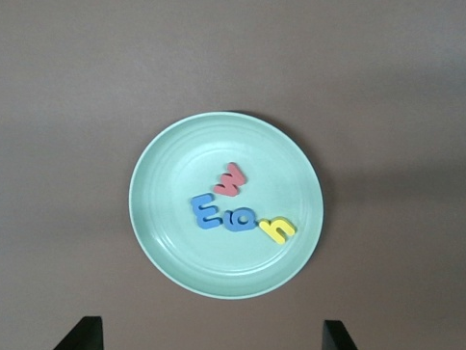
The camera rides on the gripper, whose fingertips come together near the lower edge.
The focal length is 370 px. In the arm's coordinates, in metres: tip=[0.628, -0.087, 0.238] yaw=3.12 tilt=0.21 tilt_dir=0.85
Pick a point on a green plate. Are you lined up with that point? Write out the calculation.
Green plate: pixel (220, 262)
Spot straight below the gripper: (258, 199)
Offset right in the image ≈ -0.043 m
Offset up in the image ≈ -0.073 m
Image right, in the arm's axes = (cos(yaw), sin(yaw)) = (cos(3.12), sin(3.12)) = (-1.000, 0.022)
Image up, in the arm's axes = (-sin(yaw), cos(yaw)) = (-0.022, -1.000)
Move = offset right * image right + offset up * image up = -0.043 * (-1.000, 0.022) + (-0.073) * (-0.022, -1.000) = (0.045, 0.072) m
New position = tip + move = (0.628, -0.087) + (0.045, 0.072) = (0.673, -0.015) m
Length of the move = sqrt(0.045^2 + 0.072^2) = 0.085 m
Lined up (within 0.02 m)? 0.085 >= 0.02, so no
